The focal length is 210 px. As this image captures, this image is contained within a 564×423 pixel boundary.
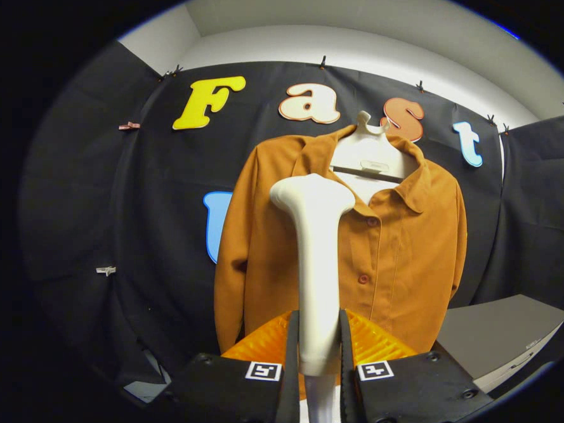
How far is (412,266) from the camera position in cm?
26.8

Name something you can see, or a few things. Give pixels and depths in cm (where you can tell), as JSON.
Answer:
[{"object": "orange button shirt", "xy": [399, 246], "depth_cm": 27.5}, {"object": "white hanger", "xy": [368, 157]}, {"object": "white garment steamer", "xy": [315, 265], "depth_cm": 13.5}]

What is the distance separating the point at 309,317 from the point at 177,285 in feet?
2.54

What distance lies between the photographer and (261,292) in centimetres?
29.0

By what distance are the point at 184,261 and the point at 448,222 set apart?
803 mm

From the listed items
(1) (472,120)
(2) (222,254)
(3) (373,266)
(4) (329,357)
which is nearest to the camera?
(4) (329,357)

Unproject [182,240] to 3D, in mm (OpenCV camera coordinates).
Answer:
(-372, 114, 698)

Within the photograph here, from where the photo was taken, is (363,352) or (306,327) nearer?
(363,352)

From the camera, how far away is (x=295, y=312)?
126 millimetres

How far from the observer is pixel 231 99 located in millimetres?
717

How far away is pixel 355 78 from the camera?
2.306 feet

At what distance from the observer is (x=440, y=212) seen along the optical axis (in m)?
0.27

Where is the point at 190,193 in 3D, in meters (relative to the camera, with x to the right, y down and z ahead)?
(-0.333, -0.078, 0.700)

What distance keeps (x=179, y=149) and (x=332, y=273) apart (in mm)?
799

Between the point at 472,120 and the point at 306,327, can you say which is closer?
the point at 306,327

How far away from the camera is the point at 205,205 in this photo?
69.1cm

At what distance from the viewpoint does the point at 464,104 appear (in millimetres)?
667

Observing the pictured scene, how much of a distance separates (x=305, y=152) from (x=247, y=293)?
0.27 m
